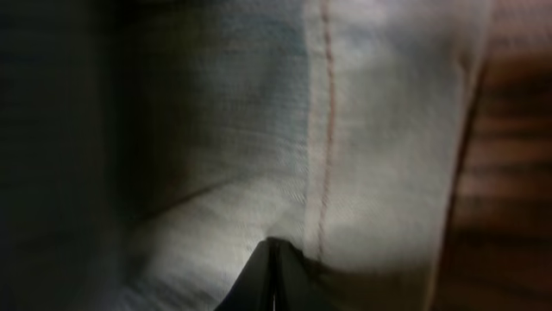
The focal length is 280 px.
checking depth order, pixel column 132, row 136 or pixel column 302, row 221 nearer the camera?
pixel column 302, row 221
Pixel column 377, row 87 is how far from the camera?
~7.3 centimeters
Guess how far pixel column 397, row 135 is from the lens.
~7.3 centimeters
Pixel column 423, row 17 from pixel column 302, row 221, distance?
~6.3 centimeters
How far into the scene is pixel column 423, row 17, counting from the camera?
~6.6 centimeters
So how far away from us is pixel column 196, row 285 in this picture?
~10.9 centimeters
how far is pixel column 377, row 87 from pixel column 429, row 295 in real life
~5.6 centimeters
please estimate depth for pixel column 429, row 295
~7.3 centimeters
